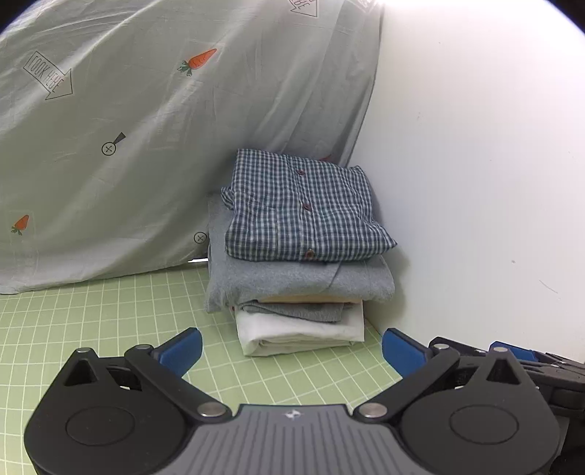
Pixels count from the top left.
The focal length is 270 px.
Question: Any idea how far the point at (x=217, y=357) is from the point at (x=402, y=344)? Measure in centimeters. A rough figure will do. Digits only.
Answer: 39

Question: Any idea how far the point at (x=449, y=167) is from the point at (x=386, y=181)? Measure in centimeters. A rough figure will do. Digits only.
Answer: 14

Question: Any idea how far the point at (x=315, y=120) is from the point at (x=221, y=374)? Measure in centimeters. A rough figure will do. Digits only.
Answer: 49

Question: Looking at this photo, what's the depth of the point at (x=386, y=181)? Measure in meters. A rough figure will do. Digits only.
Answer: 0.49

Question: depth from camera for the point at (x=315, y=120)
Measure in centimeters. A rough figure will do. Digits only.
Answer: 48

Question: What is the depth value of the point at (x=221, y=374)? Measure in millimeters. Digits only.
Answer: 410

